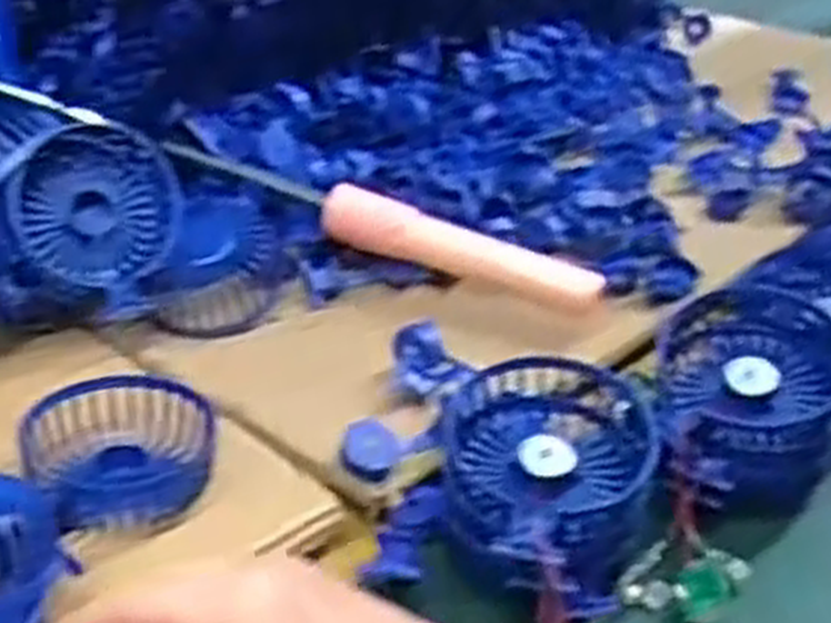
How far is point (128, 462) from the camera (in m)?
0.529
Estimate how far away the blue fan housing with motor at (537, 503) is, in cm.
51.9
